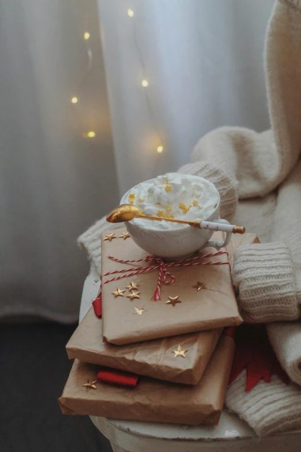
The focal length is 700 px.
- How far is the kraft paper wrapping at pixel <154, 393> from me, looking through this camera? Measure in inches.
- 28.9 inches
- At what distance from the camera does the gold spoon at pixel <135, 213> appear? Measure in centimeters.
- 79.6 centimeters
